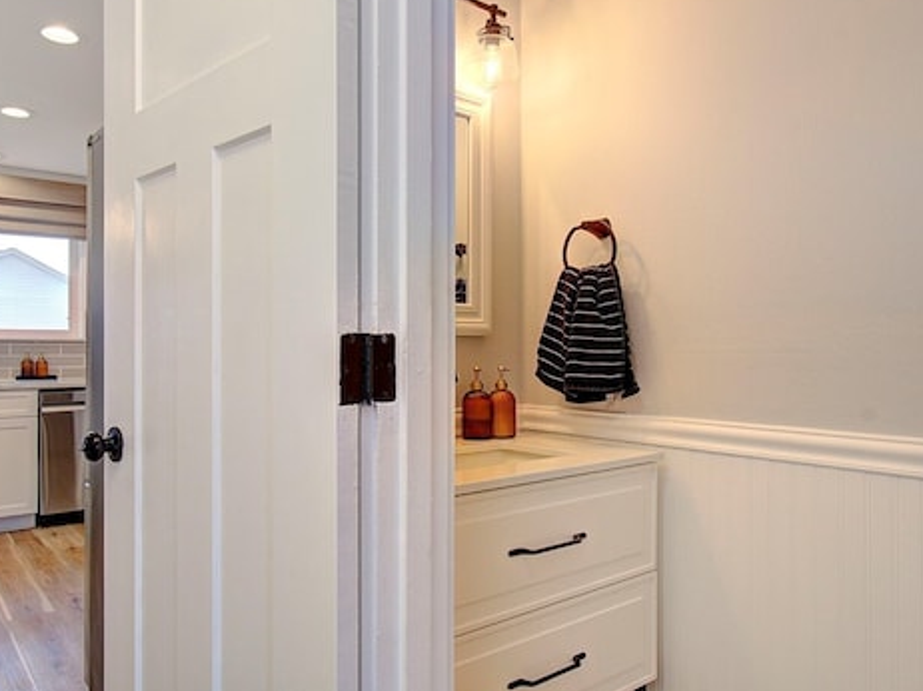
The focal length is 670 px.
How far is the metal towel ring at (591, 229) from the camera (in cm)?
174.8
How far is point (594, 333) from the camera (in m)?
1.684
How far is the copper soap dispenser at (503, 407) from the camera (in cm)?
183.2
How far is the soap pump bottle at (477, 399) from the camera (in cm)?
181.1
